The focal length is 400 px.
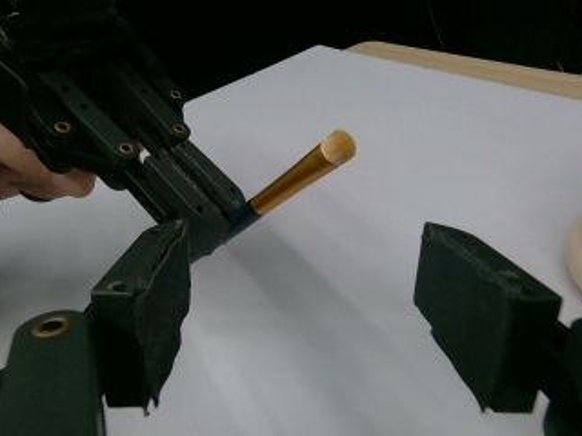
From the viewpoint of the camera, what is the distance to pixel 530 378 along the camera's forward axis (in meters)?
0.070

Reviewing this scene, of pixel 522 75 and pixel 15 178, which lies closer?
pixel 15 178

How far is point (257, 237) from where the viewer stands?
0.965 ft

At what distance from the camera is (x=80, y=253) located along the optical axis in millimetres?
317

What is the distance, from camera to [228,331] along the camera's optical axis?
233mm

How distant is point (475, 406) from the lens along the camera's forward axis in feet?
0.594

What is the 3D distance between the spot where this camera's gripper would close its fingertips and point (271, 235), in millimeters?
181

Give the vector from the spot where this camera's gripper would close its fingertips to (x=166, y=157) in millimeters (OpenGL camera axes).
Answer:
(-50, 30, -38)

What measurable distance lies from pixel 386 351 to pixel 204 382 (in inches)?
3.85

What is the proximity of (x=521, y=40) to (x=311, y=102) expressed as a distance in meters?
1.133

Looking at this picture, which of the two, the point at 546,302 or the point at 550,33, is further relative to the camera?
the point at 550,33

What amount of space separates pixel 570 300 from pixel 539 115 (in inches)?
8.10

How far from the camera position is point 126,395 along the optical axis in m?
0.066

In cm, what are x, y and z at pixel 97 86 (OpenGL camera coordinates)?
(-8.8, 6.0, -17.3)

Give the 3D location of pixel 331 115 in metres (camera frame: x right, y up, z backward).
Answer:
(0.043, 0.109, -0.424)

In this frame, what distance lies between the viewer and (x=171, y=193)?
0.145m

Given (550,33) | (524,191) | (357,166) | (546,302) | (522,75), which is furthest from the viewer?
(550,33)

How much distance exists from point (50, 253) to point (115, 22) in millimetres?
227

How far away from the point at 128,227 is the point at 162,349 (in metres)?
0.282

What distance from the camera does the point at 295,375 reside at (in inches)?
8.08

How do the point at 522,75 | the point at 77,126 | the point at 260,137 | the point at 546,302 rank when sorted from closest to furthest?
1. the point at 546,302
2. the point at 77,126
3. the point at 260,137
4. the point at 522,75

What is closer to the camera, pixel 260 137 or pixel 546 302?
pixel 546 302

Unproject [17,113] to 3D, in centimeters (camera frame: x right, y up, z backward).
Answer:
(-10.4, 4.0, -14.3)

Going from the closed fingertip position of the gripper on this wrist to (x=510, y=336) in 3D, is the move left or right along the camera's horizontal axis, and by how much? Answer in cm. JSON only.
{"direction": "right", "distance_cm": 3.5}

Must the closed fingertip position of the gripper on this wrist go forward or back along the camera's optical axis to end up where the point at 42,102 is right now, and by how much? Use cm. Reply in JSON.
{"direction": "forward", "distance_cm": 2.6}

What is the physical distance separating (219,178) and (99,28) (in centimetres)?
9.2

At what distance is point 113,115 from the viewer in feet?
0.584
